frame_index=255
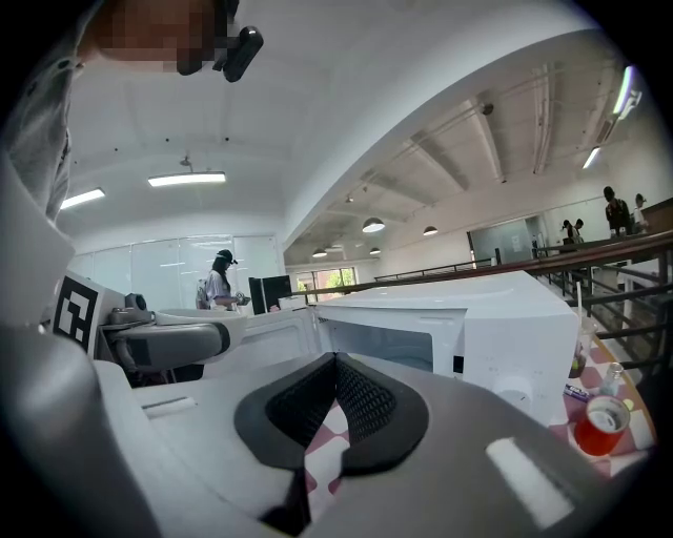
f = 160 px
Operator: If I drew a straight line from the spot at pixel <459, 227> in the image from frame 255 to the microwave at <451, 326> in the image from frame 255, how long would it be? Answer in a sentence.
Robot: The actual distance between the spot at pixel <459, 227> in the image from frame 255 and the microwave at <451, 326> in the image from frame 255 is close to 6.01 m.
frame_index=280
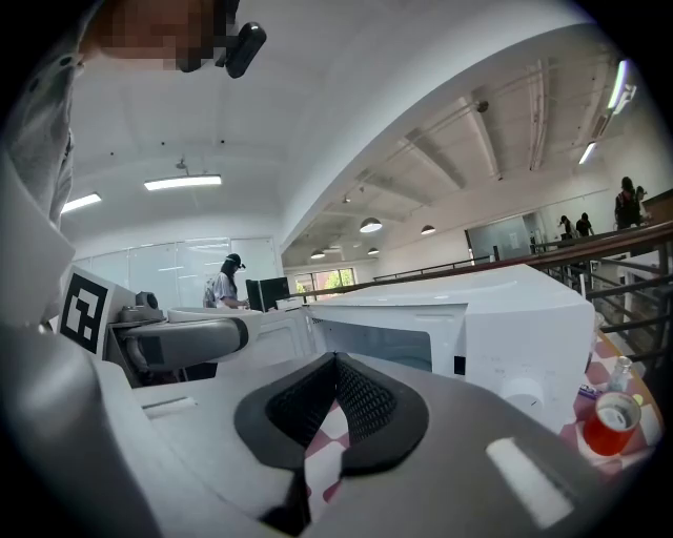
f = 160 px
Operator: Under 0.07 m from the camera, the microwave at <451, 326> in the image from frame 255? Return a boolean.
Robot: false
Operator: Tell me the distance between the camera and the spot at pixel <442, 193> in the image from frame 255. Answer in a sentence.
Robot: In camera coordinates, the spot at pixel <442, 193> in the image from frame 255 has a depth of 4.56 m.
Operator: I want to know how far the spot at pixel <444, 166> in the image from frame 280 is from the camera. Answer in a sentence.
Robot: From where the picture was taken, the spot at pixel <444, 166> in the image from frame 280 is about 3.44 m away.
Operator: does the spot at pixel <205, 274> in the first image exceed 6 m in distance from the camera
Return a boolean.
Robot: false
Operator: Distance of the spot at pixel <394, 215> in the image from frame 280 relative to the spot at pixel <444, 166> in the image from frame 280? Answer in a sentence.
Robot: The actual distance between the spot at pixel <444, 166> in the image from frame 280 and the spot at pixel <394, 215> in the image from frame 280 is close to 2.49 m.
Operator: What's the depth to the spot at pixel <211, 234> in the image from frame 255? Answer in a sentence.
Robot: In camera coordinates, the spot at pixel <211, 234> in the image from frame 255 has a depth of 2.73 m.
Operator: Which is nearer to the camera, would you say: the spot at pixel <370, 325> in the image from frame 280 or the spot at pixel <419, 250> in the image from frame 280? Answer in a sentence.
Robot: Of the spot at pixel <370, 325> in the image from frame 280 and the spot at pixel <419, 250> in the image from frame 280, the lower depth value goes to the spot at pixel <370, 325> in the image from frame 280.
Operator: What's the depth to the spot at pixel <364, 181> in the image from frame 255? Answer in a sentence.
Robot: The spot at pixel <364, 181> in the image from frame 255 sits 3.59 m from the camera.
